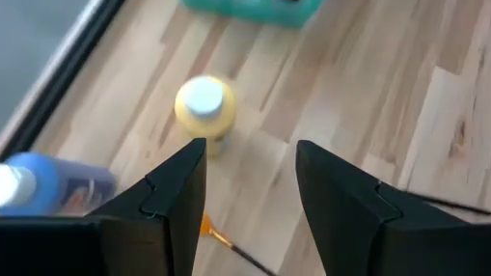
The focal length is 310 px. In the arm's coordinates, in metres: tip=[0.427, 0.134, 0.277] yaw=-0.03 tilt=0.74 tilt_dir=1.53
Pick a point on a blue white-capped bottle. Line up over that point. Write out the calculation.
Blue white-capped bottle: pixel (40, 188)
Where the gripper would land: (231, 211)
Error right in the image ≈ -0.143 m
Error up in the image ≈ 0.006 m
Image right, in the arm's axes = (cos(yaw), sin(yaw)) = (cos(-0.03), sin(-0.03)) = (1.000, -0.030)
Image up, in the arm's axes = (-sin(yaw), cos(yaw)) = (0.030, 1.000)
Move = error right × image right + error up × image up = -0.143 × (1.000, -0.030) + 0.006 × (0.030, 1.000) = (-0.143, 0.010) m
Target = tip + move = (0.427, 0.134) + (-0.143, 0.010) = (0.284, 0.144) m
Length of the move = √((-0.143)² + 0.010²) = 0.143 m
Lined up to begin with (within 0.02 m)? 0.143 ≥ 0.02, so no
